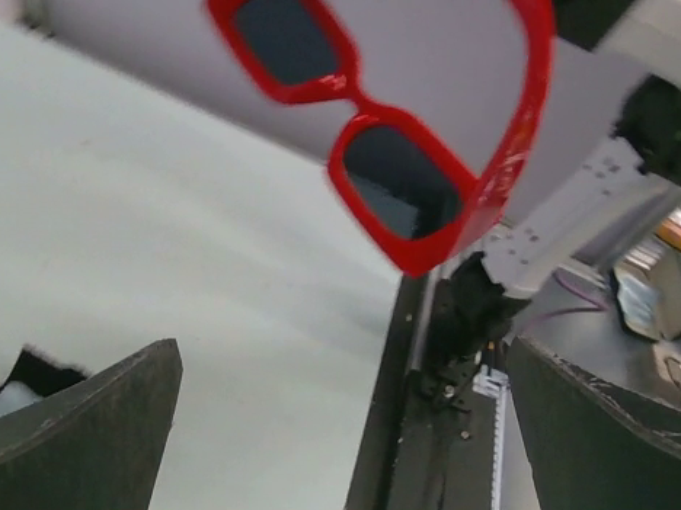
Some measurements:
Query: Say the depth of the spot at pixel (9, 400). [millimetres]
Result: 513 mm
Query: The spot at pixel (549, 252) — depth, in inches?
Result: 23 in
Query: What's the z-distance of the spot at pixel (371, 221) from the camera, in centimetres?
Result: 20 cm
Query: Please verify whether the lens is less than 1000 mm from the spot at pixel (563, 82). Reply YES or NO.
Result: YES
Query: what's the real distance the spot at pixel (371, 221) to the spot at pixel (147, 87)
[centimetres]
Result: 79 cm
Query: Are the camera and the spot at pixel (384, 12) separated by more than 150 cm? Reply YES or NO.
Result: NO
